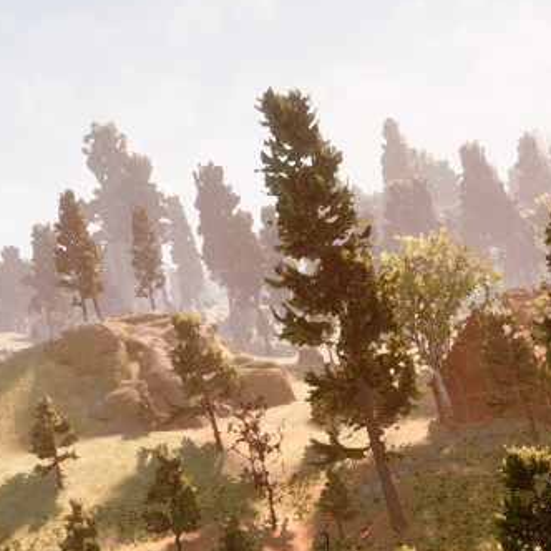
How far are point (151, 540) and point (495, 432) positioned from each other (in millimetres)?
23583

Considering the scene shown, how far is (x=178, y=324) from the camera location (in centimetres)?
4290

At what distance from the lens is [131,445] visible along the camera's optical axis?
144 ft

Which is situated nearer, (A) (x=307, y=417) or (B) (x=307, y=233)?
(B) (x=307, y=233)

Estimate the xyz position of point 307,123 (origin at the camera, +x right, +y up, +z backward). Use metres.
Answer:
(1.84, 8.26, -28.73)

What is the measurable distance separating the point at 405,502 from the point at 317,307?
13.3 m

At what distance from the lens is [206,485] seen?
3750 cm

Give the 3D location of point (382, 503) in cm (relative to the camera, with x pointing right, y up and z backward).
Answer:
(645, -1354, -3131)

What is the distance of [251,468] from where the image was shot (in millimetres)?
40220

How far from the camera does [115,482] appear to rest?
38.2m

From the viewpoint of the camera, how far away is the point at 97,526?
3299 cm

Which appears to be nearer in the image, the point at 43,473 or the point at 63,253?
the point at 43,473

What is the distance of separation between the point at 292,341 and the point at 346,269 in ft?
19.7

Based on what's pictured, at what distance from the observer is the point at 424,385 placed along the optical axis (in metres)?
58.1

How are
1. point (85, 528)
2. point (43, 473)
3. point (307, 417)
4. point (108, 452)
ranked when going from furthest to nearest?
point (307, 417) > point (108, 452) > point (43, 473) > point (85, 528)

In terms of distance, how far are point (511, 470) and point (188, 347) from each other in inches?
1159

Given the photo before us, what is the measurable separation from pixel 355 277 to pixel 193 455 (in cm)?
2301

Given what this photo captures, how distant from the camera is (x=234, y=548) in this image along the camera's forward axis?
83.0ft

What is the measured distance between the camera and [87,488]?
1484 inches

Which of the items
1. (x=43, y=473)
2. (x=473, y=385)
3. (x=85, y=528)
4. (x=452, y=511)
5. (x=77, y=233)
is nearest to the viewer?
(x=85, y=528)

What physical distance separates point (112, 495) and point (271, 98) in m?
27.9

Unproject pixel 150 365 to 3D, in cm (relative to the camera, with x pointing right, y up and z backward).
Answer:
(-1257, -918, -5508)

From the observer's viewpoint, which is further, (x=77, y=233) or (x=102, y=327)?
(x=77, y=233)
